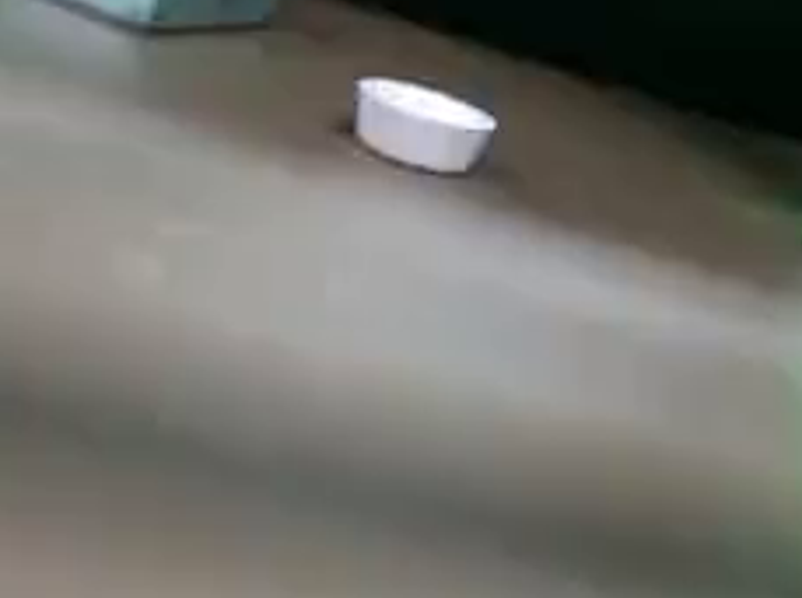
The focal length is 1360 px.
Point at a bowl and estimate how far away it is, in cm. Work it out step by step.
Position in the image: (422, 127)
Opposite edges: (358, 106), (484, 148)
Size in pixels = √((484 - 358)² + (148 - 106)²) = 133 px
True size ≈ 11.1 cm
Depth = focal length × true size / size in pixels = 1360 × 11.1 / 133 = 113.5 cm
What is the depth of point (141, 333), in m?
0.66
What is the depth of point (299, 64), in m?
1.36
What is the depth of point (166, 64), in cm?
118.0
